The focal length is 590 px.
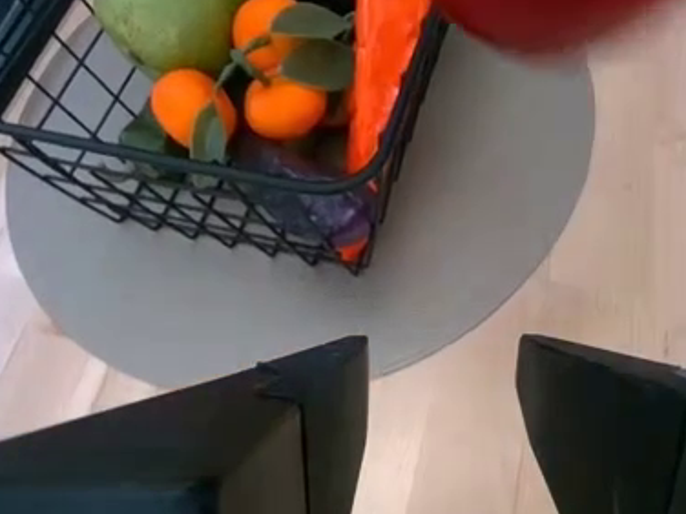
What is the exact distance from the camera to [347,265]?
31.2 centimetres

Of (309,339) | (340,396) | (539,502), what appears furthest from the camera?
(309,339)

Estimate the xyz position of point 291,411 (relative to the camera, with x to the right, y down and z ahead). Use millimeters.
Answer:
(-5, 15, 59)

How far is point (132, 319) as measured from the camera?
1.131ft

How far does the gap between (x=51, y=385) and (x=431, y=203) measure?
0.238 meters

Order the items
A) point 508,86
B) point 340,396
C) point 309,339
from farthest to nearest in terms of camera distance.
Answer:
point 508,86 > point 309,339 > point 340,396

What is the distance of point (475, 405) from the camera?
29.0 cm

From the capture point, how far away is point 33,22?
0.480 metres

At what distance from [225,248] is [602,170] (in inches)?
9.32

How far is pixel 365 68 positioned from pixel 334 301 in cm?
12.6

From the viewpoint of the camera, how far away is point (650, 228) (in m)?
0.329

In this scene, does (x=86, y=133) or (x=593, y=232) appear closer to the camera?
(x=593, y=232)

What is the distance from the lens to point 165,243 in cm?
37.1

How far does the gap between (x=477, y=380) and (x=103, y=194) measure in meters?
0.259

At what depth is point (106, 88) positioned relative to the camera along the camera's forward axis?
42.7 centimetres

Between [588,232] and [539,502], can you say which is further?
[588,232]

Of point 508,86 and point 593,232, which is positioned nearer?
point 593,232

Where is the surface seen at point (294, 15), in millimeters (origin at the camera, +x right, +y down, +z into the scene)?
(-24, -122, 301)

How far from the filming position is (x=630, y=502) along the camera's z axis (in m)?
0.068

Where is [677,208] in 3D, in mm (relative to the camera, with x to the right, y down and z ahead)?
(197, -29, 333)

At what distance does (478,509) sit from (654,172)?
0.228m

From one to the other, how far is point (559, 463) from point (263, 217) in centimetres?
23.8

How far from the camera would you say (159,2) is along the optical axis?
1.047 ft
